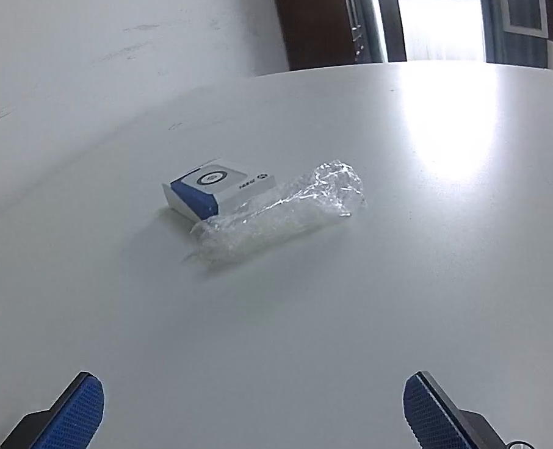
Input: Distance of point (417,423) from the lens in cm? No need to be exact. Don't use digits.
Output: ten centimetres
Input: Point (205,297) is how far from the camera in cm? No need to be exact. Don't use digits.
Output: twenty-eight centimetres
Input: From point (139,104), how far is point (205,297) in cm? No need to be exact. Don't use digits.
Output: ninety-eight centimetres
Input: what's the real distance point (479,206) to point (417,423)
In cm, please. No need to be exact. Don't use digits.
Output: twenty-six centimetres
